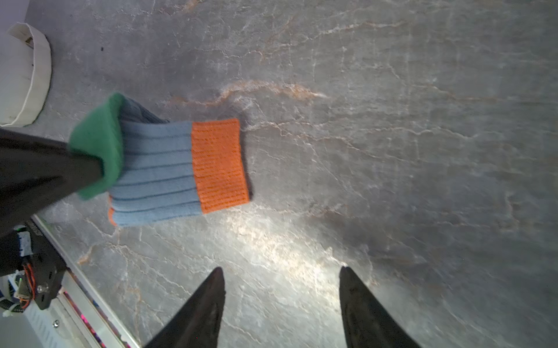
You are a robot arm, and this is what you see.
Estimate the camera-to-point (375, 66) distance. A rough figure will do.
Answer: approx. 14 cm
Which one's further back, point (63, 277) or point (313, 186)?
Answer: point (63, 277)
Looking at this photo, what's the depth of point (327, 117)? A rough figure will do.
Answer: approx. 15 cm
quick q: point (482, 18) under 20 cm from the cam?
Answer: yes
